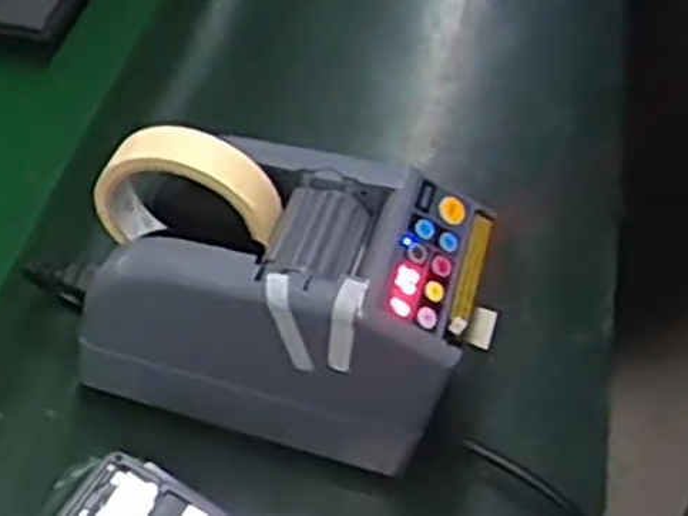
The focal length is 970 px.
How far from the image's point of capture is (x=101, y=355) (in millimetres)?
541

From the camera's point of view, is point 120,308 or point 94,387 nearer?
point 120,308

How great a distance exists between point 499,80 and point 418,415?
1.395ft

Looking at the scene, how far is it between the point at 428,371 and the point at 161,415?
178 millimetres

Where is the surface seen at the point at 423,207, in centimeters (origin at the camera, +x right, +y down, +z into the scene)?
(4.1, -2.6, 50.3)

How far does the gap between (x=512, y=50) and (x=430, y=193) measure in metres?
0.394

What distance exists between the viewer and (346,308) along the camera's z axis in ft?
1.494

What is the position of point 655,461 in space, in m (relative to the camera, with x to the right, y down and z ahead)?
(0.445, 0.290, 1.402)

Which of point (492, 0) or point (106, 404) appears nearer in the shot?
point (106, 404)

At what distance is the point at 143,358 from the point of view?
1.739ft

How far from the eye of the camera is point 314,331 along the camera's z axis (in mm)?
469

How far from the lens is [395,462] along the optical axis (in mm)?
532

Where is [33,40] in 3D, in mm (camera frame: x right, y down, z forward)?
(-245, -172, 763)

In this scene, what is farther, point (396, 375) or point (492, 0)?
point (492, 0)

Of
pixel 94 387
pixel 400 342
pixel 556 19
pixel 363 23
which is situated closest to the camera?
pixel 400 342

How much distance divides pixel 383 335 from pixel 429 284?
0.036 metres

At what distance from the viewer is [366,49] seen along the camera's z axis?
0.784 metres

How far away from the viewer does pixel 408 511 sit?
55.5 centimetres

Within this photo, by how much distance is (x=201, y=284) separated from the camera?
46.8 cm

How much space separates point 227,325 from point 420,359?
98 mm

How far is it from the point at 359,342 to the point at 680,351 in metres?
1.049

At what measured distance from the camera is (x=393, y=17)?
806mm

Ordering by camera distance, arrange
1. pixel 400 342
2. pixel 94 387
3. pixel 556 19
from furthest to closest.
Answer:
pixel 556 19, pixel 94 387, pixel 400 342
